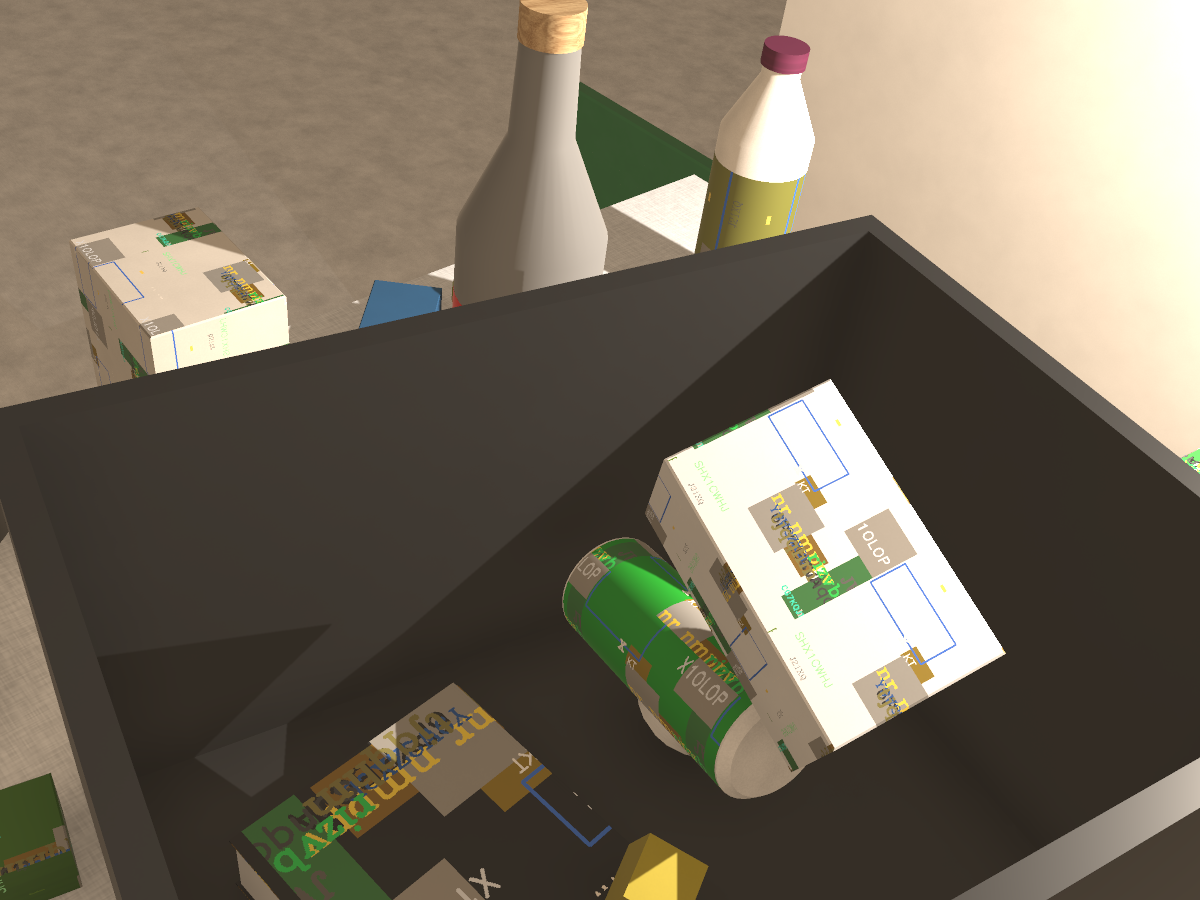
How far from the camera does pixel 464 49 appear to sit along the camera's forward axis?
3055 mm

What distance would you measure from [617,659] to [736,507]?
0.428 ft

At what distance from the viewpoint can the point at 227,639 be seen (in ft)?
1.73

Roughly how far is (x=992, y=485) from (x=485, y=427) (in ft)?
0.75

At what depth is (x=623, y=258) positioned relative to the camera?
94.1 cm

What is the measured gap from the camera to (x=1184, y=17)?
801 mm

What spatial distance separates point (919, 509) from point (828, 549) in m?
0.19

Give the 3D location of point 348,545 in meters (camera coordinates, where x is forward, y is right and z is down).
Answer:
(0.530, -0.110, 0.042)

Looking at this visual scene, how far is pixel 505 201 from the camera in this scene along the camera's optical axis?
1.871 ft

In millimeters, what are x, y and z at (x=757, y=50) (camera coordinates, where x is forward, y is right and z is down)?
(3270, 425, -1077)

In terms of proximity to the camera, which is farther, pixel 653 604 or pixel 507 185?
pixel 507 185

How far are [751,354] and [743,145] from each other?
26.1 cm

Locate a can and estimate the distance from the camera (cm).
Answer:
(672, 663), 50.1 cm

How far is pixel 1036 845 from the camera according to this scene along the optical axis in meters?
0.58

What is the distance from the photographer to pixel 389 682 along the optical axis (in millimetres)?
609

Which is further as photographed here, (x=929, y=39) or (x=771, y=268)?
(x=929, y=39)

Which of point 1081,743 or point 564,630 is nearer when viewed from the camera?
point 1081,743

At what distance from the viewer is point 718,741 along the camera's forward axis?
472mm
